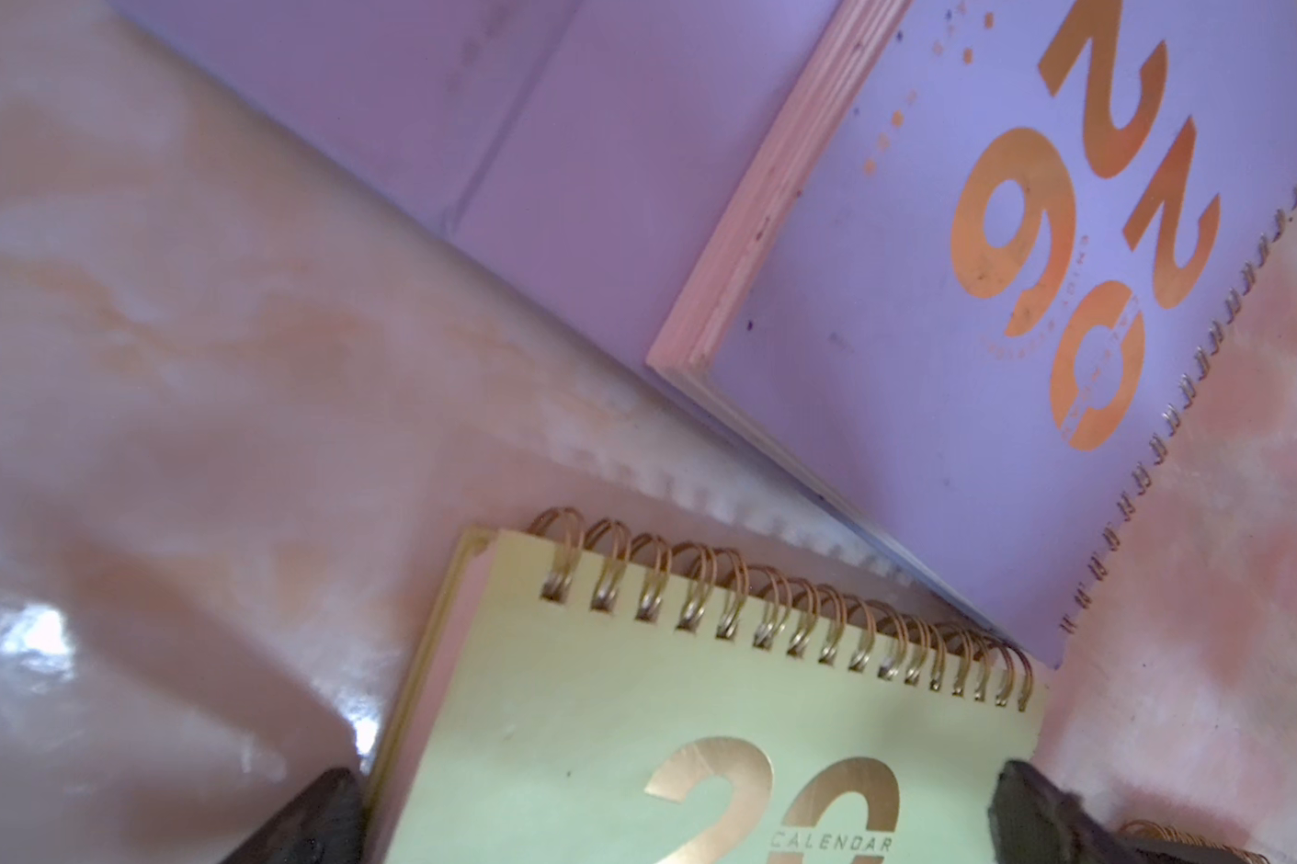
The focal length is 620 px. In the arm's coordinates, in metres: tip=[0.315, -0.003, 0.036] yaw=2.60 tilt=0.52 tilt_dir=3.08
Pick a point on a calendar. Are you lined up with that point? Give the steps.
Calendar: at (654, 812)
Going straight down, the gripper lands at: (640, 749)
Gap right in the picture: about 0.002 m
Gap up in the picture: about -0.013 m
Picture right, in the arm's axes = (cos(yaw), sin(yaw)) = (cos(2.60), sin(2.60)) = (-0.857, 0.516)
Picture up, in the arm's axes = (-sin(yaw), cos(yaw)) = (-0.516, -0.857)
Move = gap right * picture right + gap up * picture up = 0.002 * (-0.857, 0.516) + (-0.013) * (-0.516, -0.857) = (0.005, 0.012) m
New position = tip + move = (0.315, -0.003) + (0.005, 0.012) = (0.320, 0.009) m
Length of the move = sqrt(0.005^2 + 0.012^2) = 0.013 m
Lined up (within 0.02 m)? 0.013 < 0.02, so yes
